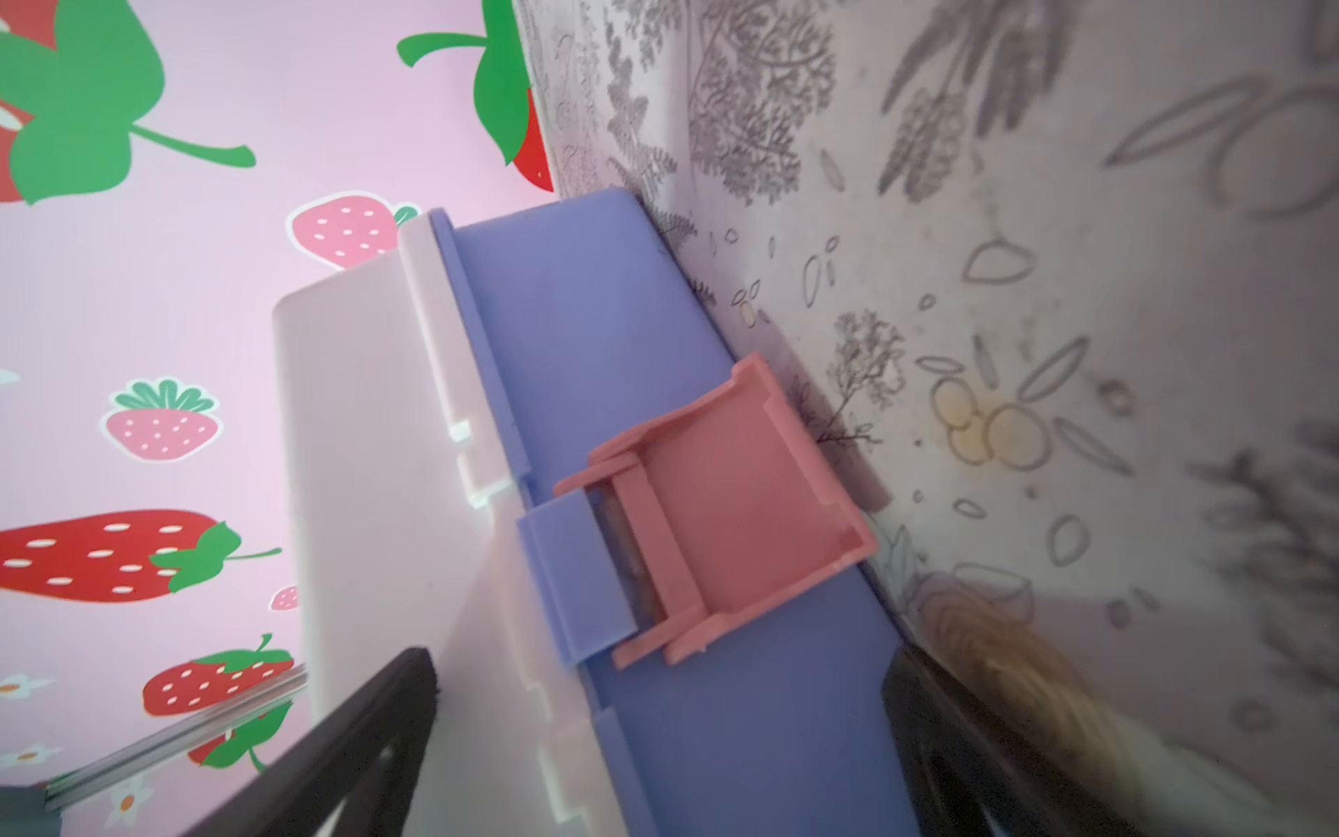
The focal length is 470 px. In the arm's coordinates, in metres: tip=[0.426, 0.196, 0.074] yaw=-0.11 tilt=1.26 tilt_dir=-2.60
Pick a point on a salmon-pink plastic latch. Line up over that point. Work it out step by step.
Salmon-pink plastic latch: pixel (746, 521)
Going straight down, the gripper lands at: (658, 675)
Offset right in the picture ~ -0.019 m (measured parallel to the ground, though from here the point appears right of the landing spot)
Offset up in the picture ~ 0.005 m
Picture right, in the arm's axes = (cos(yaw), sin(yaw)) = (cos(-0.11), sin(-0.11)) = (0.994, -0.110)
Picture up, in the arm's axes = (-sin(yaw), cos(yaw)) = (0.110, 0.994)
Move = offset right * picture right + offset up * picture up = -0.019 * (0.994, -0.110) + 0.005 * (0.110, 0.994) = (-0.018, 0.007) m
Goal = tip + move = (0.426, 0.196) + (-0.018, 0.007) = (0.408, 0.203) m
Length of the move = sqrt((-0.018)**2 + 0.007**2) = 0.019 m
Lined up before moving (within 0.02 m)? 0.019 < 0.02, so yes
